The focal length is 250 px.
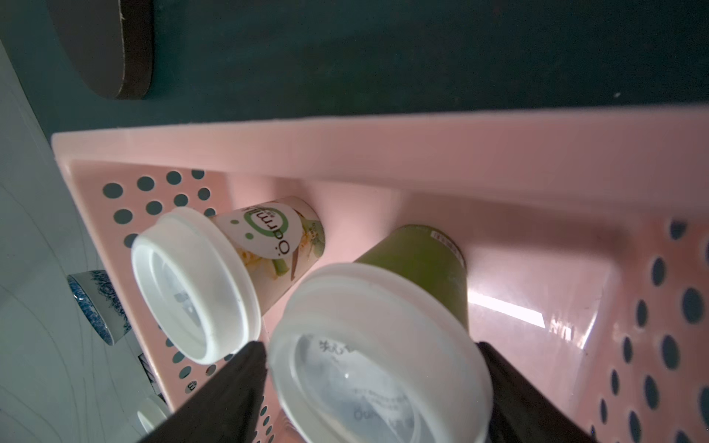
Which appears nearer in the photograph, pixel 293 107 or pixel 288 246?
pixel 288 246

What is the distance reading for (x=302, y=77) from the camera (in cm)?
14.3

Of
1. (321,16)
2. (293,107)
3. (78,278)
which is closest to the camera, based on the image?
(321,16)

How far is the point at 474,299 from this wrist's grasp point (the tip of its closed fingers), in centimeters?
6.7

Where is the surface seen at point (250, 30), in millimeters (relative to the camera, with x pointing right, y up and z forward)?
(-69, 107, 153)

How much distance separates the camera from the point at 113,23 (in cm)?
18.6

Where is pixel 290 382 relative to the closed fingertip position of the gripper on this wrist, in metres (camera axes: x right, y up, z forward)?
(-0.024, -0.001, -0.012)

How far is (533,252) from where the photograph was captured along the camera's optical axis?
108mm

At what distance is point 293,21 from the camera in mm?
136

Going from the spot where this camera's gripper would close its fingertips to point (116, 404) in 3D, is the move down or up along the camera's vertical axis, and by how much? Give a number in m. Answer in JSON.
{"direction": "down", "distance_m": 0.343}

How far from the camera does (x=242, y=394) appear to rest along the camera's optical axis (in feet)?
0.269

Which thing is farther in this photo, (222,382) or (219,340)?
(219,340)

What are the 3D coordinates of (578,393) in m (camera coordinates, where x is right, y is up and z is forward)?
(0.102, -0.078, 0.117)

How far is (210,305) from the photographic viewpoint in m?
0.098

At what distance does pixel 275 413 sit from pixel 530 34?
357 mm

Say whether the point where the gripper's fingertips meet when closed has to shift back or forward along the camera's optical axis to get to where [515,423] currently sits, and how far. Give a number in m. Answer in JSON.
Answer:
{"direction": "back", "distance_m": 0.027}

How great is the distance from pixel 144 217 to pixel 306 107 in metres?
0.115

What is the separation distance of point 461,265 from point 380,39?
0.346 ft

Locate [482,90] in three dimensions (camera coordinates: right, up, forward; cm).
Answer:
(4.9, 4.8, 10.1)

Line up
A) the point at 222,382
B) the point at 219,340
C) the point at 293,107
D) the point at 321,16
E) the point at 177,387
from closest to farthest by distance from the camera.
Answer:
the point at 222,382
the point at 219,340
the point at 321,16
the point at 293,107
the point at 177,387

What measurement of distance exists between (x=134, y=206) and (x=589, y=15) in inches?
8.69

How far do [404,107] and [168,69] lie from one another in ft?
0.702

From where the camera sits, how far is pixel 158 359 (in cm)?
16.9

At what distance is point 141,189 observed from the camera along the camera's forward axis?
14.5 cm

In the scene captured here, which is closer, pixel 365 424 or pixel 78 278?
pixel 365 424

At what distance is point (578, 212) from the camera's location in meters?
0.097

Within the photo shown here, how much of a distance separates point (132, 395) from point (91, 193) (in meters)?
0.728
